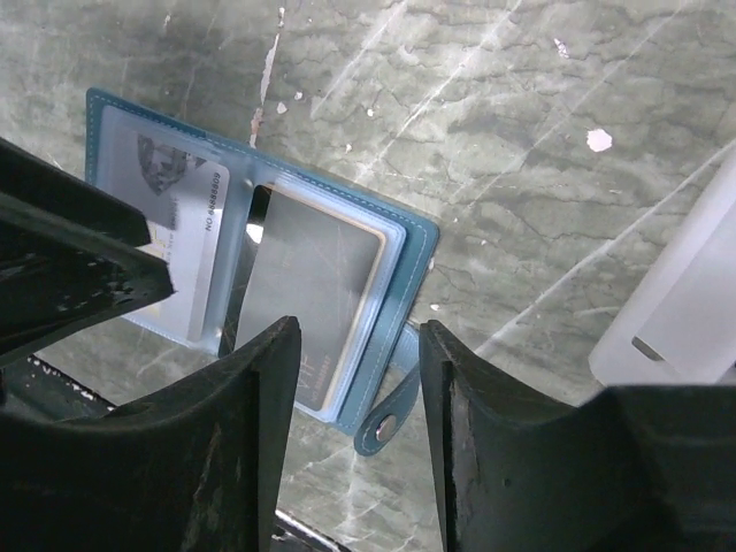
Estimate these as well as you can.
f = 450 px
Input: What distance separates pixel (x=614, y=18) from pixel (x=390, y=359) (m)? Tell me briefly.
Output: 0.138 metres
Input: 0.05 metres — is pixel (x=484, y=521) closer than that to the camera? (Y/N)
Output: N.
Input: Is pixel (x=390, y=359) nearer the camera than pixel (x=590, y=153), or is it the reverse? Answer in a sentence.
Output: I'd say pixel (x=590, y=153).
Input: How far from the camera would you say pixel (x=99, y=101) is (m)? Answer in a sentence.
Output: It's 0.187 metres away.
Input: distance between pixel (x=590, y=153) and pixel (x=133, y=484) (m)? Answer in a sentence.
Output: I'd say 0.145 metres.
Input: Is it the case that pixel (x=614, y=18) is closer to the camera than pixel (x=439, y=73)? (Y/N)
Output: Y.
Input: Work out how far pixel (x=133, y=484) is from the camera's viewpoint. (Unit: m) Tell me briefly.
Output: Around 0.053 metres.
